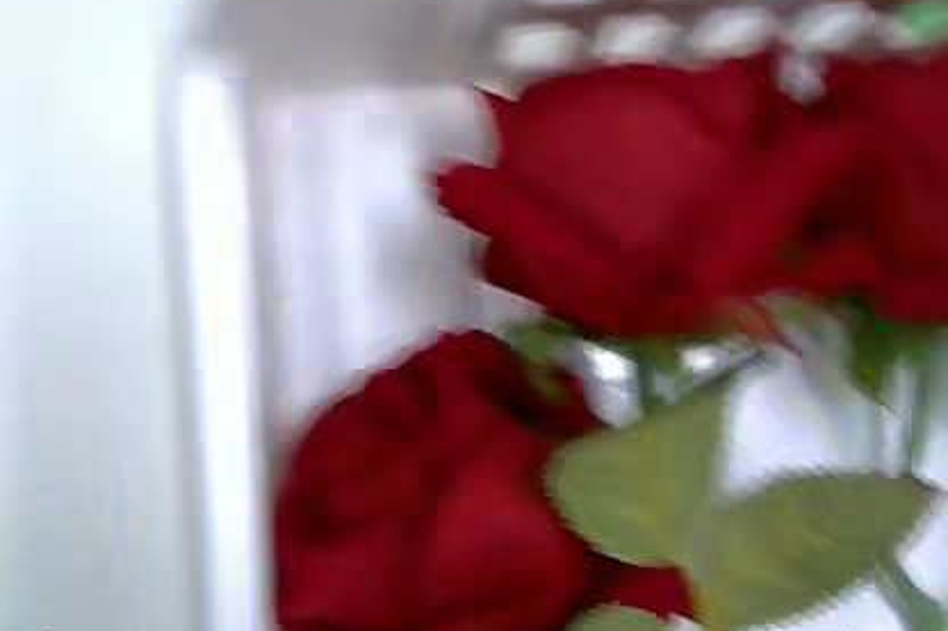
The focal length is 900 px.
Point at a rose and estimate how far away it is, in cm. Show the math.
Location: (605, 201)
Opposite edges: (636, 64), (655, 334)
Apparent size = sqrt((655 - 636)^2 + (334 - 64)^2) = 271 px
Physical size: about 5.8 cm
Depth = focal length * physical size / apparent size = 900 * 5.8 / 271 = 19.3 cm
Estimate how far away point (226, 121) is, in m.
0.214
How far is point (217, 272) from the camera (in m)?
0.209
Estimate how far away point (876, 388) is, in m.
0.243
